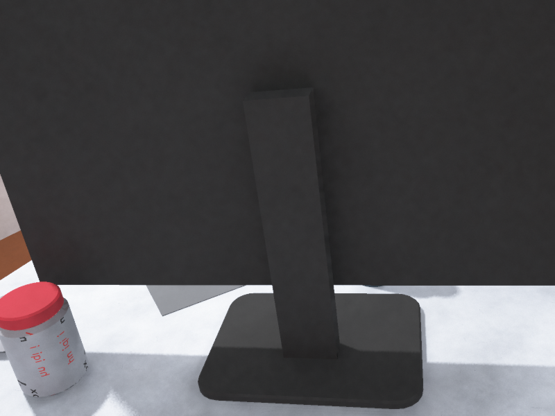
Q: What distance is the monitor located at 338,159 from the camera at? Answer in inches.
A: 20.2
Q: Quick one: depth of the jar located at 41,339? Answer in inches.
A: 22.4
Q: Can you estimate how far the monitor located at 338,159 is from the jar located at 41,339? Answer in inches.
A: 13.2
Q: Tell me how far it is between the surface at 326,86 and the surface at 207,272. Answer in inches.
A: 9.1
